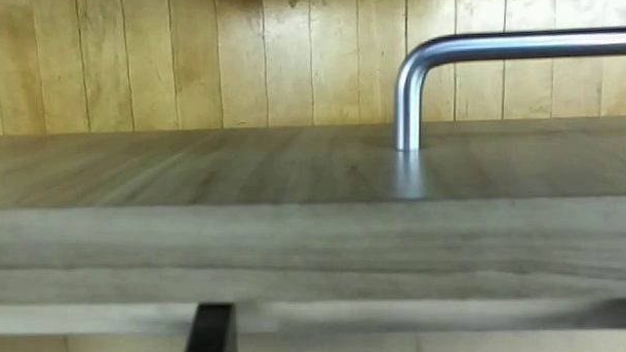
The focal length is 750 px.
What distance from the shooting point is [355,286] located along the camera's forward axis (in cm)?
14.1

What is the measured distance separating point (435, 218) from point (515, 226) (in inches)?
0.57

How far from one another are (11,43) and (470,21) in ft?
1.89

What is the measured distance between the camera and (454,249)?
0.459 feet

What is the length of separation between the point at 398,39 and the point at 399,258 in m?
0.82

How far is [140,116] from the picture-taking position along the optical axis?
97.0 cm

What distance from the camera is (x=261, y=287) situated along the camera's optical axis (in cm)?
14.3

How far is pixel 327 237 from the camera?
0.14 meters

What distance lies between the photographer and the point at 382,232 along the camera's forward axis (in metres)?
0.14

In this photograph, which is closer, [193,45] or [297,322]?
[297,322]

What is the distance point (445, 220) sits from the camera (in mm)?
139

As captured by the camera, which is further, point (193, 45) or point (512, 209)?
point (193, 45)

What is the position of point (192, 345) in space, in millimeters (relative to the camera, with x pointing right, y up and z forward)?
(-22, -31, 133)

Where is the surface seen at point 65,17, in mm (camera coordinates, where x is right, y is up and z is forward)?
(-314, 198, 966)

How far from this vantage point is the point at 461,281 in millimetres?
140

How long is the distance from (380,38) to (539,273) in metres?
0.82
